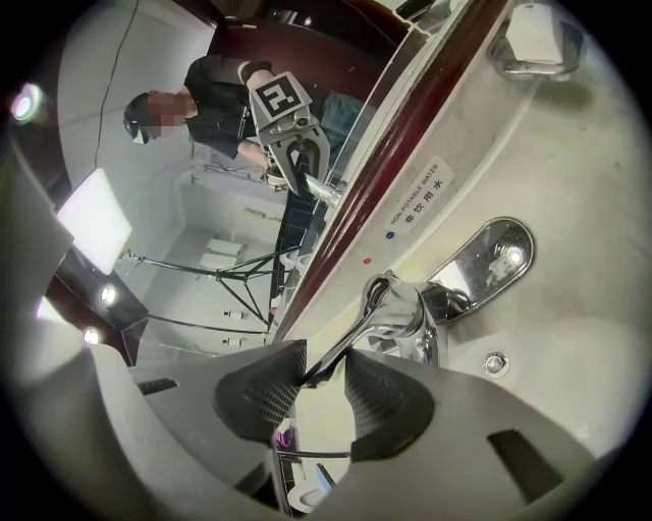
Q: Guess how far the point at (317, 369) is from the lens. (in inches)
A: Roughly 3.6 in
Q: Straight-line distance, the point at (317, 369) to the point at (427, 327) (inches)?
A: Roughly 4.2 in
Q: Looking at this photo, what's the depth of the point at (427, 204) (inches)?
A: Roughly 6.2 in
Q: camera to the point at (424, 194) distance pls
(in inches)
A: Roughly 5.8 in
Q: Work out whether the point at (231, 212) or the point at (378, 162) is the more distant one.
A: The point at (231, 212)
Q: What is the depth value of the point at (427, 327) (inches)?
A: Roughly 4.8 in
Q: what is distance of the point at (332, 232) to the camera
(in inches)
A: Roughly 7.2 in
